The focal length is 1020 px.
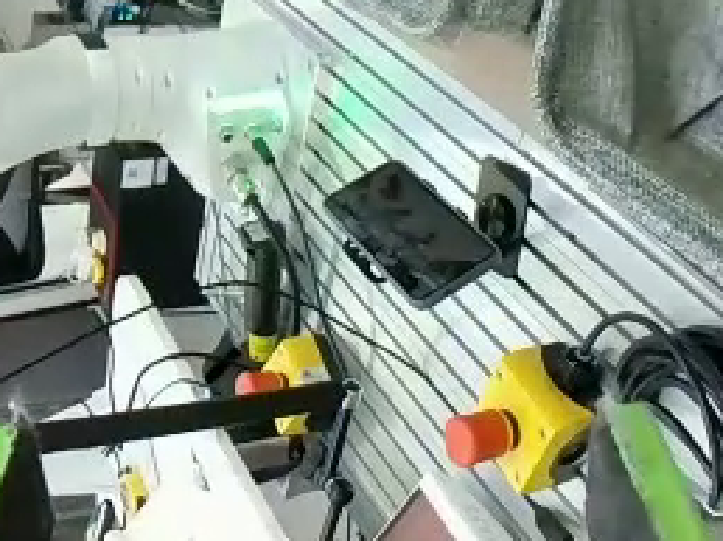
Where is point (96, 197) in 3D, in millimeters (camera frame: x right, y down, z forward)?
(-691, -186, 2596)

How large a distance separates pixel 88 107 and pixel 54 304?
3.01 m

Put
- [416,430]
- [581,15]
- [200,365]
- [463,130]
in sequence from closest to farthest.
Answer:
[581,15] < [463,130] < [416,430] < [200,365]

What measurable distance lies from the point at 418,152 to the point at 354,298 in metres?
0.18

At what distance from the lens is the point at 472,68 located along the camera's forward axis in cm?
55.3

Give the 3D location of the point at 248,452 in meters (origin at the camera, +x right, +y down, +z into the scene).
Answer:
(-0.126, 0.206, 1.133)

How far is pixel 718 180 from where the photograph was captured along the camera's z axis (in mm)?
389

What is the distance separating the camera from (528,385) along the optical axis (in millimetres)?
693

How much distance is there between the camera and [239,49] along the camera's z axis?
102.4cm

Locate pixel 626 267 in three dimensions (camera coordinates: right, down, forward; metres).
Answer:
(0.178, 0.000, 0.671)

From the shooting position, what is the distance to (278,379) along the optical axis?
39.36 inches

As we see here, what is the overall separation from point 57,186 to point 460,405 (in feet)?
9.01

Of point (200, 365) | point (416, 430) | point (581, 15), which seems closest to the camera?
point (581, 15)

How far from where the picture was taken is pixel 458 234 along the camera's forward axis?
0.72m

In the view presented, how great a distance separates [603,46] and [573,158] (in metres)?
0.05

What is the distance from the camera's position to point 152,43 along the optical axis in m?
1.00

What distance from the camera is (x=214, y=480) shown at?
43.51 inches

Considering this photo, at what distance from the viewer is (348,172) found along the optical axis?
955mm

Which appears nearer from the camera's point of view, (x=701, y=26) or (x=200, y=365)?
(x=701, y=26)

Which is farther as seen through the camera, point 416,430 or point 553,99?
point 416,430

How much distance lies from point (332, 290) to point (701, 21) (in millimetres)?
645

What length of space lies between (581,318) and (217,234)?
580 mm
